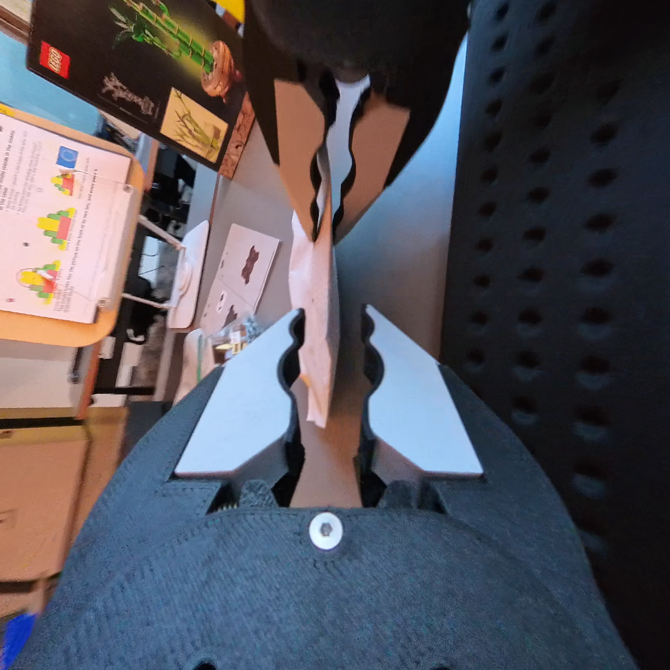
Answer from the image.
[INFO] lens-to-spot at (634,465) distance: 10.9 cm
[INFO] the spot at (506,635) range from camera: 3.9 cm
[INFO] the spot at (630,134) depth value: 12.4 cm
